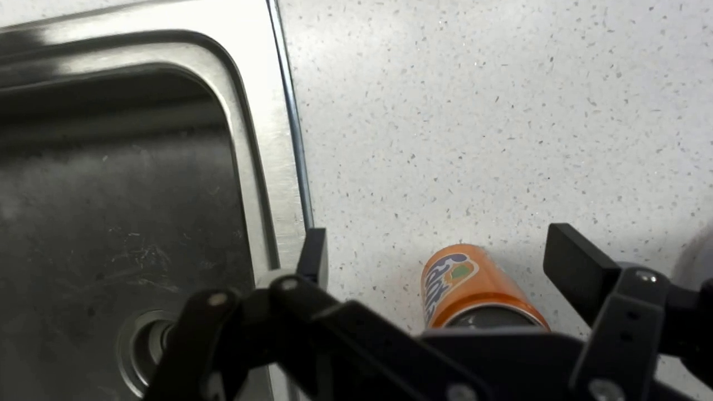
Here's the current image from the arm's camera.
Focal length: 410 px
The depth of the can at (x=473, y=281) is twenty centimetres.
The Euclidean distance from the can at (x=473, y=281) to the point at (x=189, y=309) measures fourteen centimetres.
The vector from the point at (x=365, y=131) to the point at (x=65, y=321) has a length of forty centimetres.
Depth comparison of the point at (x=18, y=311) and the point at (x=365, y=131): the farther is the point at (x=18, y=311).
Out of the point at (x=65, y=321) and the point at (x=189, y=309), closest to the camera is the point at (x=189, y=309).
